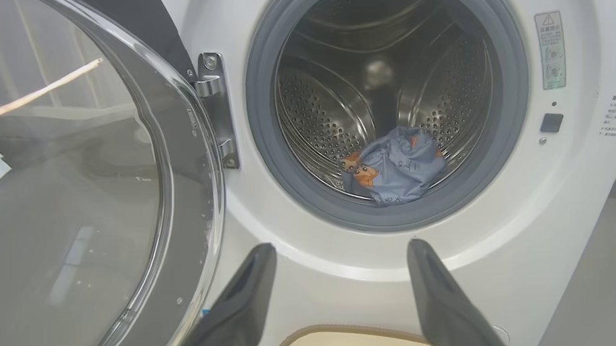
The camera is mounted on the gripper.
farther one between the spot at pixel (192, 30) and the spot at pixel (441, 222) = The spot at pixel (441, 222).
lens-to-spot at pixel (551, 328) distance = 58.7 cm.
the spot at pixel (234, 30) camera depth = 37.4 cm.
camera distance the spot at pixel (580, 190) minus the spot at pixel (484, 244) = -6.6 cm.
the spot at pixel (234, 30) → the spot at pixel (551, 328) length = 76.5 cm.
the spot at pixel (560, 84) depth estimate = 33.2 cm.
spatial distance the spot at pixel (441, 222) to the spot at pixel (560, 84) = 21.6 cm.
